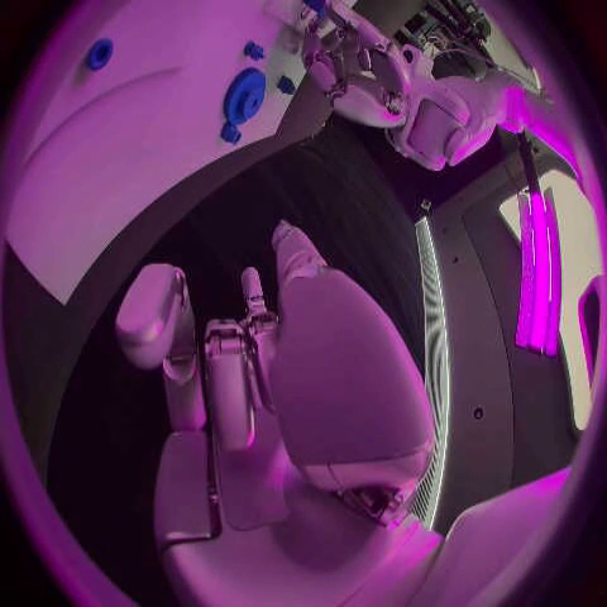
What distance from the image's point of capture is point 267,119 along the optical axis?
0.729ft

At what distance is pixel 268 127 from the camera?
245 mm

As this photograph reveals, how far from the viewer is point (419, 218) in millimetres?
2279

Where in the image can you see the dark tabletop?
[316, 166]

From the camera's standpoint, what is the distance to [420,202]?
216.3 centimetres

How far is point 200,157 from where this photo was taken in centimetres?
16.1

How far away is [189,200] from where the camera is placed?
0.697 ft

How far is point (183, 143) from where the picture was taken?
0.122 metres

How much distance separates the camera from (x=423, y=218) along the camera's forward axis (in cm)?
225.6
